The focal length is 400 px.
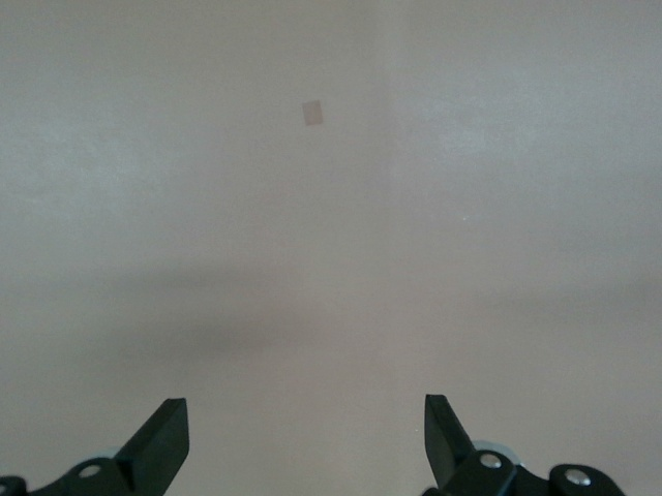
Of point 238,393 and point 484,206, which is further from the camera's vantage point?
point 238,393

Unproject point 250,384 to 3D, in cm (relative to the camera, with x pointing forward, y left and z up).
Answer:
(57.8, 12.0, -19.2)

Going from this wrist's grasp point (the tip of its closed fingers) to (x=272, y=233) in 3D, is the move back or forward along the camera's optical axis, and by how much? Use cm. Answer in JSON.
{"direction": "forward", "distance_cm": 37.8}

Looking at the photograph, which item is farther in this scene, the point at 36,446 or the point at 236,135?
the point at 36,446

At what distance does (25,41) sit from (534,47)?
642 millimetres

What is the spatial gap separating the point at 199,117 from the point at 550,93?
0.46m

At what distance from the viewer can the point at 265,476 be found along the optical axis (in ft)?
1.98

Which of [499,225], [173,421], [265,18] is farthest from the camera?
[499,225]

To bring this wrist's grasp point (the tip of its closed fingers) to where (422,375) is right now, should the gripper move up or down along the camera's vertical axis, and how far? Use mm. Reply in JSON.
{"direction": "down", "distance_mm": 115}

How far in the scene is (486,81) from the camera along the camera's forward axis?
1.677 ft

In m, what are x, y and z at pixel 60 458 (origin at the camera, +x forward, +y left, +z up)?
(0.595, 0.410, -0.308)

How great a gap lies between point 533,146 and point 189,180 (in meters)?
0.46

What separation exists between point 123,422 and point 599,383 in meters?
0.70

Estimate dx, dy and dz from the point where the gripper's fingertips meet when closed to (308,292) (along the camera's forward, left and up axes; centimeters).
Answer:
(39.2, 2.5, 0.6)

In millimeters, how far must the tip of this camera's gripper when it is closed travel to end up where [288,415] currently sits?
461

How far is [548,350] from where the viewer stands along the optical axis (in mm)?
570

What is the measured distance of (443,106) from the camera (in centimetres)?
51.6

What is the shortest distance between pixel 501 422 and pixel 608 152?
406 mm

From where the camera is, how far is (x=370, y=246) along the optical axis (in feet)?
1.79

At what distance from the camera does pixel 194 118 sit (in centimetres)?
51.8

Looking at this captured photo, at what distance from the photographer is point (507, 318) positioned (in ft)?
1.84

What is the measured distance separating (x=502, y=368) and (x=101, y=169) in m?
0.62

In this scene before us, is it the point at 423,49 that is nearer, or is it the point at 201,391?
the point at 423,49

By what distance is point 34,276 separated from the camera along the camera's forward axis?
0.55 meters

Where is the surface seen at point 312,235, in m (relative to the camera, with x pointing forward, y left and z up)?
(0.543, 0.029, 0.024)

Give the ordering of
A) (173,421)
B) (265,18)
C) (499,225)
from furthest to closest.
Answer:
(499,225), (265,18), (173,421)

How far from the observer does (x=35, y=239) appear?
0.54 metres
